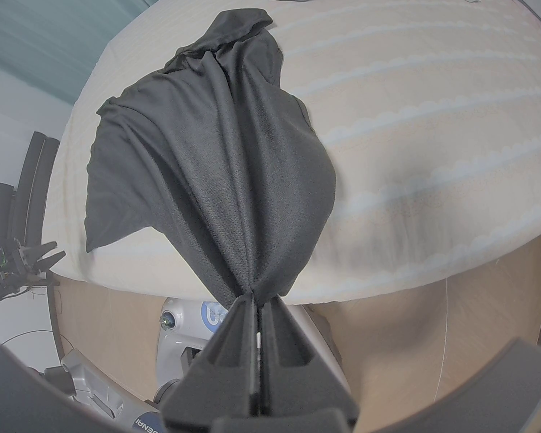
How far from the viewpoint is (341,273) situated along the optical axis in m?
0.173

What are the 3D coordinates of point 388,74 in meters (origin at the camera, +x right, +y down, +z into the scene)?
(0.149, -0.167, 0.168)

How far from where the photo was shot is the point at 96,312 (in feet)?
3.072

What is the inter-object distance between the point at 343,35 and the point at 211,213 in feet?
1.005

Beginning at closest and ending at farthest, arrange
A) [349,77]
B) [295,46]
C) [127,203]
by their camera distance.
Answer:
[349,77] → [295,46] → [127,203]

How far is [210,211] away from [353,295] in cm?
17.1

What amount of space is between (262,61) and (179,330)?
1.889ft

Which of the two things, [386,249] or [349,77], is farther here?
[349,77]

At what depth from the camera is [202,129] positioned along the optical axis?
0.702ft

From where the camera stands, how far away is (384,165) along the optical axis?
0.166 meters

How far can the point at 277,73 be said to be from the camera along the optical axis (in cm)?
20.9

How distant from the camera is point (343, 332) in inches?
21.06

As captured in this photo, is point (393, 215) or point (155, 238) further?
point (155, 238)

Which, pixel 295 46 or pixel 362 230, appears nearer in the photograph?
pixel 362 230

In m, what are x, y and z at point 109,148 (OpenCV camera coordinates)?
(-0.337, -0.137, 0.293)

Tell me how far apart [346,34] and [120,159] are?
434 millimetres

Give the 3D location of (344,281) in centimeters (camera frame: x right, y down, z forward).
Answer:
(7.2, 6.3, 17.4)

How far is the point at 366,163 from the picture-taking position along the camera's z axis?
0.562 feet

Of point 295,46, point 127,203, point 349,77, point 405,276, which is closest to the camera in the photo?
point 405,276

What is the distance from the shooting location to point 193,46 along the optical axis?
0.224 metres

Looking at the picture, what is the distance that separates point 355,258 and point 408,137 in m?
0.134

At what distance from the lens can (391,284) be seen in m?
0.165

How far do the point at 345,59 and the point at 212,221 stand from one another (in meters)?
0.260
